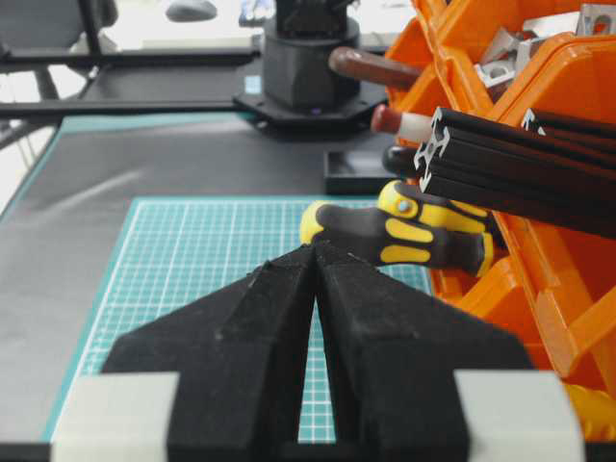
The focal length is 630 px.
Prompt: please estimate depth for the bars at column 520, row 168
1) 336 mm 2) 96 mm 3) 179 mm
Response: 3

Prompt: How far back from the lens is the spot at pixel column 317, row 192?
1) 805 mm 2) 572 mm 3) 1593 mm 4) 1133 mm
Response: 2

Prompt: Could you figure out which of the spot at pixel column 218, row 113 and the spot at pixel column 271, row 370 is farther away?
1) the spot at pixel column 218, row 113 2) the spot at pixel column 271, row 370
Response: 1

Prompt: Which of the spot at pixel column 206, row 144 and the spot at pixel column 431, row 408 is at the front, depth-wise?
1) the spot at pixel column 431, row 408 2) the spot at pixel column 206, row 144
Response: 1

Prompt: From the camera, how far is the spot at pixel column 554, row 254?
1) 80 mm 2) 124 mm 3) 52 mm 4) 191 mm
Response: 4

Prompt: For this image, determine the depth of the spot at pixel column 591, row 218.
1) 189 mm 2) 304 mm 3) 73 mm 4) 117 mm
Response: 1

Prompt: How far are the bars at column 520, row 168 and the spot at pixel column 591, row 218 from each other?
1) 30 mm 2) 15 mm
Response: 1

